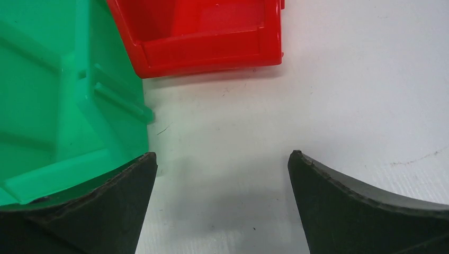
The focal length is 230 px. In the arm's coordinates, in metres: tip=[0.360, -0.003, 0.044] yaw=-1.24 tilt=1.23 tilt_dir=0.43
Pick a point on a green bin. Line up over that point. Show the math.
Green bin: pixel (47, 72)
Going straight down, the gripper lands at: (234, 165)
Error right in the image ≈ -0.195 m
Error up in the image ≈ 0.102 m
Image right, in the arm's axes = (cos(yaw), sin(yaw)) = (cos(-1.24), sin(-1.24)) = (0.325, -0.946)
Image up, in the arm's axes = (-sin(yaw), cos(yaw)) = (0.946, 0.325)
Move = error right · image right + error up · image up = -0.195 · (0.325, -0.946) + 0.102 · (0.946, 0.325) = (0.033, 0.218) m
Target = tip + move = (0.360, -0.003) + (0.033, 0.218) = (0.393, 0.215) m
Length of the move = √(0.033² + 0.218²) = 0.220 m
Lined up before moving (within 0.02 m)? 0.220 ≥ 0.02, so no
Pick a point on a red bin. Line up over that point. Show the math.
Red bin: pixel (187, 36)
Going straight down, the gripper lands at: (234, 165)
Error right in the image ≈ -0.023 m
Error up in the image ≈ 0.088 m
Image right, in the arm's axes = (cos(yaw), sin(yaw)) = (cos(-1.24), sin(-1.24)) = (0.325, -0.946)
Image up, in the arm's axes = (-sin(yaw), cos(yaw)) = (0.946, 0.325)
Move = error right · image right + error up · image up = -0.023 · (0.325, -0.946) + 0.088 · (0.946, 0.325) = (0.076, 0.050) m
Target = tip + move = (0.360, -0.003) + (0.076, 0.050) = (0.436, 0.047) m
Length of the move = √(0.076² + 0.050²) = 0.091 m
Lined up before moving (within 0.02 m)? 0.091 ≥ 0.02, so no
